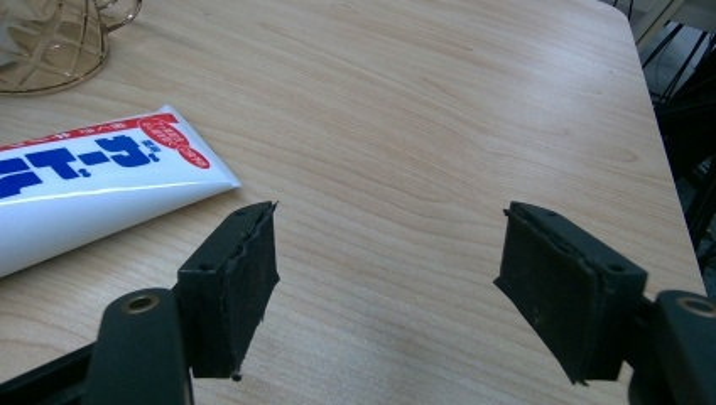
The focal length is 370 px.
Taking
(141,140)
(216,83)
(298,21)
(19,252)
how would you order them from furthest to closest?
(298,21) → (216,83) → (141,140) → (19,252)

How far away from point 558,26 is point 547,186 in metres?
0.205

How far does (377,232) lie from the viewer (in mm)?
161

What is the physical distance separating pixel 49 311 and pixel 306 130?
0.127m

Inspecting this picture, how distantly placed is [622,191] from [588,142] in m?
0.038

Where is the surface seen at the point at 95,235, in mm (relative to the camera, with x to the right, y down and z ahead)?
(-93, 12, 130)

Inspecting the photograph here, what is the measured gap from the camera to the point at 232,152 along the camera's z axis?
0.175m

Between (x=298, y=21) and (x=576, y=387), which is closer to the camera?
(x=576, y=387)

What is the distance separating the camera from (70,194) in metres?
0.121

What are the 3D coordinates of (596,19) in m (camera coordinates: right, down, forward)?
(0.225, -0.171, 0.341)

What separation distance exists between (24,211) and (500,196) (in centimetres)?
19.1

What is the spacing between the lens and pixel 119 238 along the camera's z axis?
0.140 m

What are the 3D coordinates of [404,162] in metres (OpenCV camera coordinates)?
(0.024, -0.020, 0.189)

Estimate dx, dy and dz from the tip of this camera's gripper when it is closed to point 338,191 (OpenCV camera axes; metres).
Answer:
(-0.017, -0.011, 0.059)

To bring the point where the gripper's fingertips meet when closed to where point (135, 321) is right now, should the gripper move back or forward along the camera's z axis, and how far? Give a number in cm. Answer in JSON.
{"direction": "back", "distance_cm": 5.2}

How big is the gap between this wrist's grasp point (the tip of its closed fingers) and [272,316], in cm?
5.6

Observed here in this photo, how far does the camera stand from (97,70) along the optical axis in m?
0.192

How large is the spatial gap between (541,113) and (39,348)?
0.269m

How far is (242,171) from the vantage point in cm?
16.9

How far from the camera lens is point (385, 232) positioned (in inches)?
6.35

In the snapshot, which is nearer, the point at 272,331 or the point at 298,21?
the point at 272,331

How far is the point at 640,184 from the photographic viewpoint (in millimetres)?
208

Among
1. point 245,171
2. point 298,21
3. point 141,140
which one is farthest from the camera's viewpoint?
point 298,21

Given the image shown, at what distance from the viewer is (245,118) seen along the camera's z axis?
19.0 cm

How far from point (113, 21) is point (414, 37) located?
0.190 meters

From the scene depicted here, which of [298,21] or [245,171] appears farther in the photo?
[298,21]

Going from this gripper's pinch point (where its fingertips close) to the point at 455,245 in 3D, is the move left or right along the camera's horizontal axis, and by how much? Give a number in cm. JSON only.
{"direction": "right", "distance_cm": 3.5}
